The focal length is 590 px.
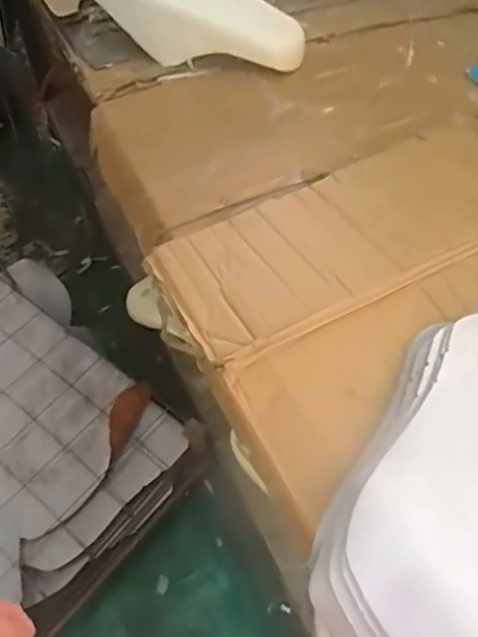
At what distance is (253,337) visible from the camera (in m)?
0.712

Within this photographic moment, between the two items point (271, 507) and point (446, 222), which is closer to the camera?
point (446, 222)

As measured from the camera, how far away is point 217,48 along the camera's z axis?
3.726 ft

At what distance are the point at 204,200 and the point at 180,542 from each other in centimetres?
76.4

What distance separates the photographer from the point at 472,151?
89.8cm

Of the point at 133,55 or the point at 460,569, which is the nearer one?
the point at 460,569

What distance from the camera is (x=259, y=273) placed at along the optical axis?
2.550ft

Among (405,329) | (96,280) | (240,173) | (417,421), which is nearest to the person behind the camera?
(417,421)

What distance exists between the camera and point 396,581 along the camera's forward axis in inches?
21.22

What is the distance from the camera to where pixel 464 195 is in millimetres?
832

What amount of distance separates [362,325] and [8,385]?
2.690 feet

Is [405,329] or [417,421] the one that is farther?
[405,329]

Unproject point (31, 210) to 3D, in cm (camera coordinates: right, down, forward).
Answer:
(-60.9, -32.0, 176.2)

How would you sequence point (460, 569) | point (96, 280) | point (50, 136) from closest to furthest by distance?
point (460, 569) → point (96, 280) → point (50, 136)

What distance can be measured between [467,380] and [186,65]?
811mm

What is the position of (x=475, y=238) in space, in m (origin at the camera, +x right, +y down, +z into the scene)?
(0.317, -0.108, 0.791)

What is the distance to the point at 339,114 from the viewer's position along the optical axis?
103.6 cm

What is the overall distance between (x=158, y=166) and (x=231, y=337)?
38.2cm

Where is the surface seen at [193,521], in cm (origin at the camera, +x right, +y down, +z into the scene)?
(-9.9, 44.7, 130.9)

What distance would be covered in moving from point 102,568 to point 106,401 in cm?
31.8

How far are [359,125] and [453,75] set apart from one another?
25.5 cm

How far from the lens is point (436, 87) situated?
42.93 inches

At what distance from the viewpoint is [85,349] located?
1288 mm
